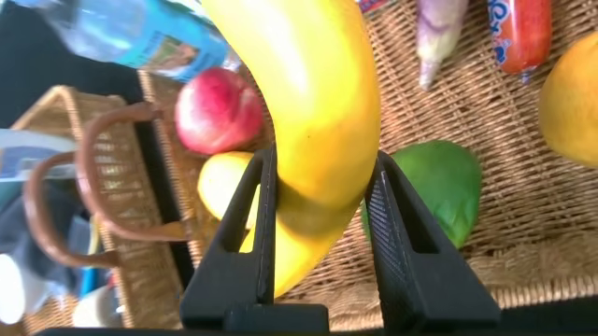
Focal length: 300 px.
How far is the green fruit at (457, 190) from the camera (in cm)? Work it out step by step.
Real span ≈ 5.2 cm
Endpoints: (424, 143), (477, 219)
Span in the image = √((477 − 424)² + (219 − 143)²) = 93 px
Distance = focal length × real span ÷ span in the image = 300 × 5.2 ÷ 93 = 16.8 cm
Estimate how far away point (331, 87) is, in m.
0.09
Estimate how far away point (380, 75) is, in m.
0.23
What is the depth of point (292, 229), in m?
0.12
